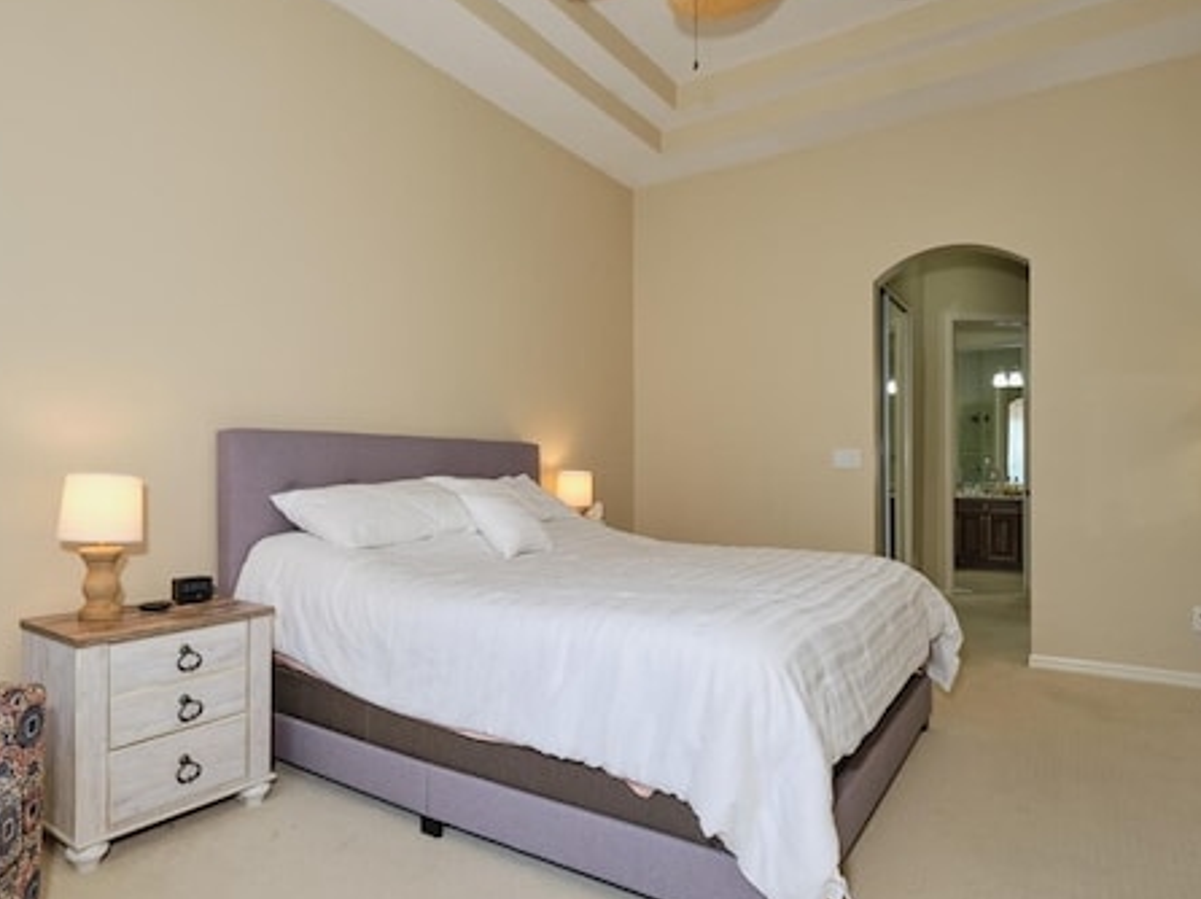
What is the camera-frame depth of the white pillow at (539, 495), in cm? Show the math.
Edges: (498, 479), (579, 516)
True size across the line of sight: about 43.7 cm
Apparent size = sqrt((579 - 498)^2 + (516 - 479)^2) = 89 px
Focal length: about 760 px
Depth = focal length * true size / apparent size = 760 * 43.7 / 89 = 373.2 cm
